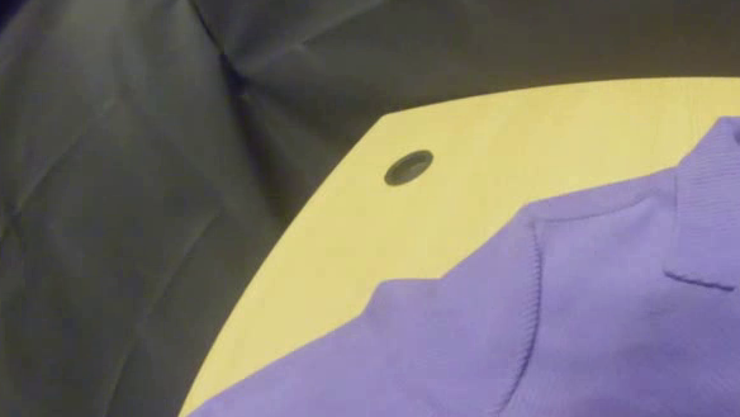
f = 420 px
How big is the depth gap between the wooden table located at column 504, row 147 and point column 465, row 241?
About 2.6 inches further away.
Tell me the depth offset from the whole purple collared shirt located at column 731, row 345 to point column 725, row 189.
I'd say 1.9 inches.
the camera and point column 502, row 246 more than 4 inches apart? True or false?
true
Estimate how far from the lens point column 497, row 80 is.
Its depth is about 17.3 inches.
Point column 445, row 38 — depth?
Looks like 17.2 inches.
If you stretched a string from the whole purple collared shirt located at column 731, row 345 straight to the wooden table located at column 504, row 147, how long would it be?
The distance is about 10.4 inches.
